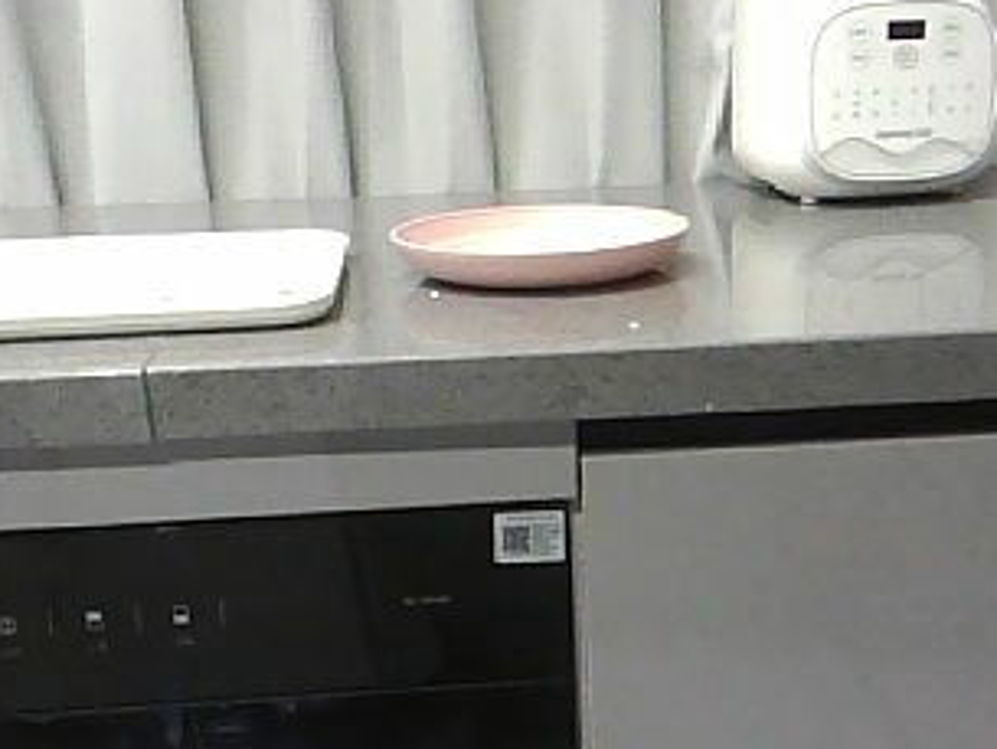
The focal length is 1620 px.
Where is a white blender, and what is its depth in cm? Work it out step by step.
Pixel: (864, 63)
Edge pixels: (737, 19), (995, 19)
Apparent size = 995 − 737 = 258 px
Actual size ≈ 20.5 cm
Distance from the camera = focal length × actual size / apparent size = 1620 × 20.5 / 258 = 128.7 cm
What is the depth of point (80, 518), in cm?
89.3
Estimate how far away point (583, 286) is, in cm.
102.3
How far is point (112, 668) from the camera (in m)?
0.930
